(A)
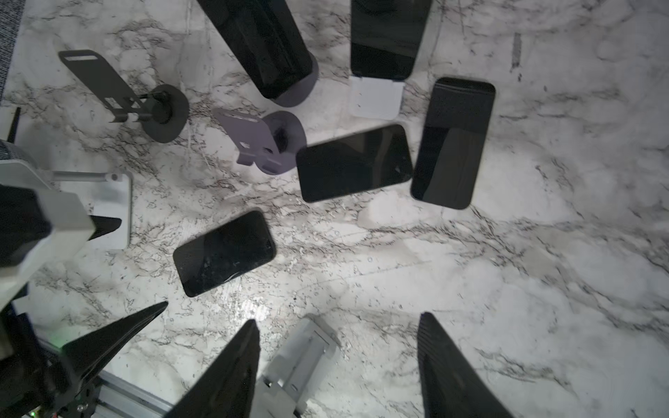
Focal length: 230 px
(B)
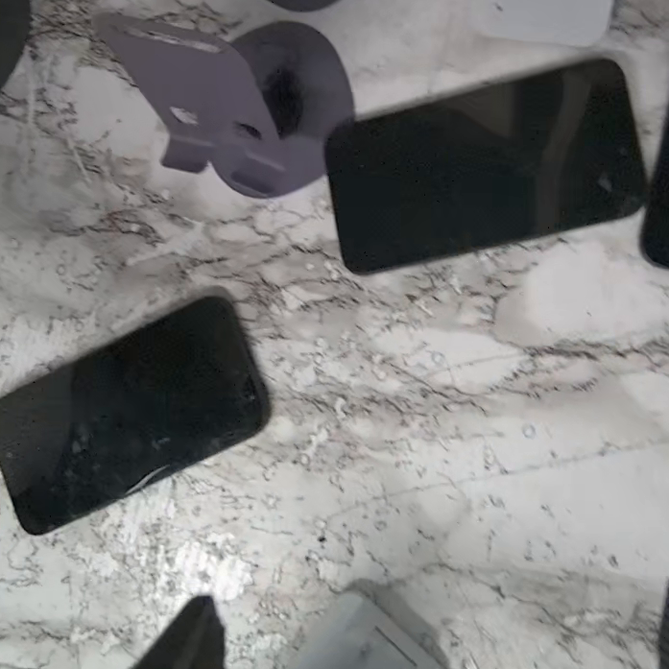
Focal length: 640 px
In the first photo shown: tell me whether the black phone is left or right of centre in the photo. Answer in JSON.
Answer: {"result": "left"}
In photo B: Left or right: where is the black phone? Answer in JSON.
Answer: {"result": "left"}
